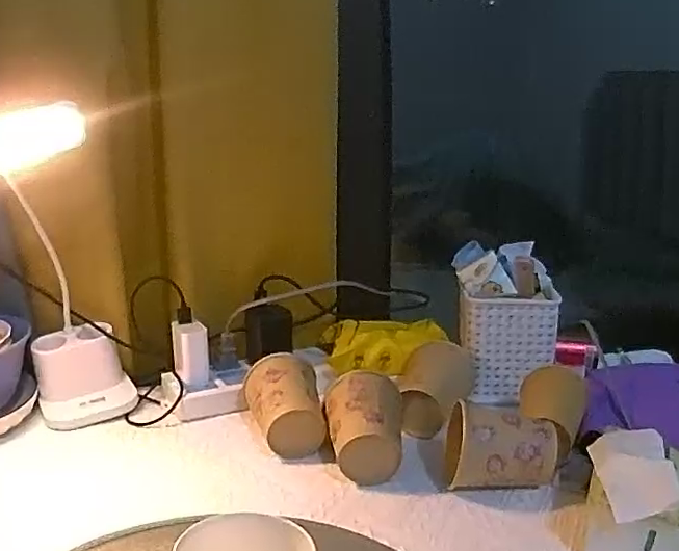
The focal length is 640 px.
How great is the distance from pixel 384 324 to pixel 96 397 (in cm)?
31.8

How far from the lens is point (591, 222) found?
2.917 feet

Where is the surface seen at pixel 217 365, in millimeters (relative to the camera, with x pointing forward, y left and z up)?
(665, 129, -94)

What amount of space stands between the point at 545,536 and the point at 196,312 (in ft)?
1.391

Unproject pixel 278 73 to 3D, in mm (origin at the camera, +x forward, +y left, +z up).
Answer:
(609, 54, 201)

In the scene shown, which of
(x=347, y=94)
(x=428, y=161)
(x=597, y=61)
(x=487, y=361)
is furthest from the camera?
(x=597, y=61)

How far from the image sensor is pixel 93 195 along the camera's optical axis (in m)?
0.601

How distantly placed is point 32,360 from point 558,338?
561 millimetres

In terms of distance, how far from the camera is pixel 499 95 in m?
0.787

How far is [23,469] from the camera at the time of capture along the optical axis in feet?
1.643

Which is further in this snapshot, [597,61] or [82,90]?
[597,61]

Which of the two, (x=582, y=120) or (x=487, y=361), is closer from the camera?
(x=487, y=361)

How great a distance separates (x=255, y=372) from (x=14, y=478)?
242mm

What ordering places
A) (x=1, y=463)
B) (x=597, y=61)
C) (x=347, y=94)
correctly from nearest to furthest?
(x=1, y=463), (x=347, y=94), (x=597, y=61)

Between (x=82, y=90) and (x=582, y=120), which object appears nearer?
(x=82, y=90)

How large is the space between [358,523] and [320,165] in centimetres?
36.0

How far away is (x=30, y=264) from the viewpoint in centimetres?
62.1

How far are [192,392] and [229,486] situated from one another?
139mm

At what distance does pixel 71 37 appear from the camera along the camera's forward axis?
1.780 feet

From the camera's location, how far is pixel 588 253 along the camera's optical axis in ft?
2.954

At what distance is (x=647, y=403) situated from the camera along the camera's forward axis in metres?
0.572

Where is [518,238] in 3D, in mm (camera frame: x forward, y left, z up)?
(847, -242, 56)

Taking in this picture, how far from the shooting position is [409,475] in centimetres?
51.7
